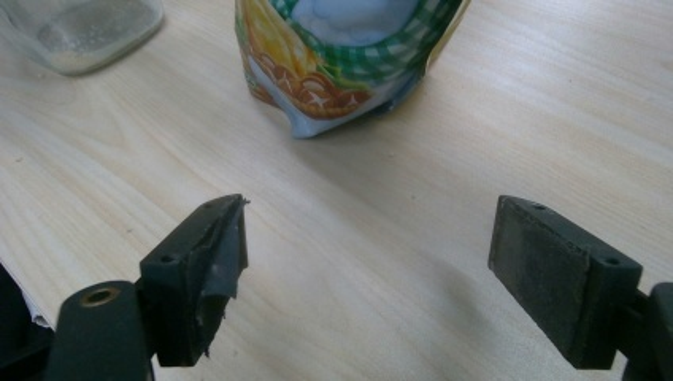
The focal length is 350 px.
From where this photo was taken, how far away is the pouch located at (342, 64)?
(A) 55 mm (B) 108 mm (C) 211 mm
(B)
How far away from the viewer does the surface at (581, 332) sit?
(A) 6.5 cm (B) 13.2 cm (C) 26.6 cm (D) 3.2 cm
(A)
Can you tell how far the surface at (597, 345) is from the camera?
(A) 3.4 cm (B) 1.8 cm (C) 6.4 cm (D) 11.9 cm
(C)
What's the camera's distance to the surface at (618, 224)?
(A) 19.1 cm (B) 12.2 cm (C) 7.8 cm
(B)
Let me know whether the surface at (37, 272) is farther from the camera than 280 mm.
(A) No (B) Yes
(A)
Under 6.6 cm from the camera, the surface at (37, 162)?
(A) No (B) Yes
(A)
